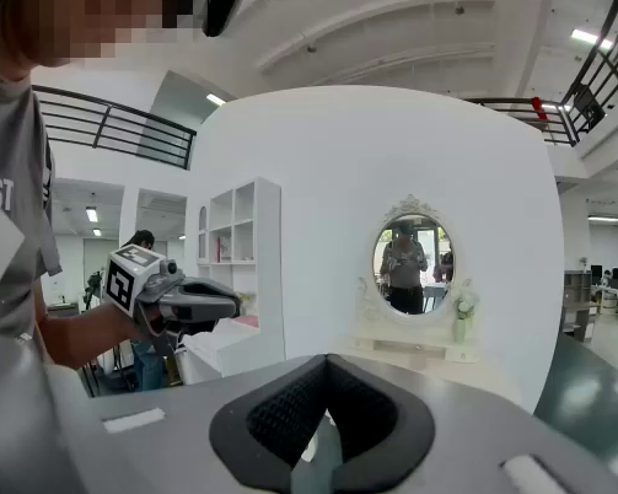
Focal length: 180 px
Input: Between the spot at pixel (236, 350) and the spot at pixel (192, 363), what's closest to the camera?
Output: spot at pixel (236, 350)
Input: From this vantage point, how far off is the spot at pixel (425, 207), in centimetres? No need to be exact.
Output: 90
Input: Which is the more faraway one, the spot at pixel (347, 343) or the spot at pixel (331, 316)?
Output: spot at pixel (331, 316)
Input: Could you estimate how far the spot at pixel (418, 272) is from the camera, in centimetres? No need to be exact.
Output: 93
Input: Camera-to-spot at pixel (395, 156) range, in centimetres? No need to be exact.
Output: 103
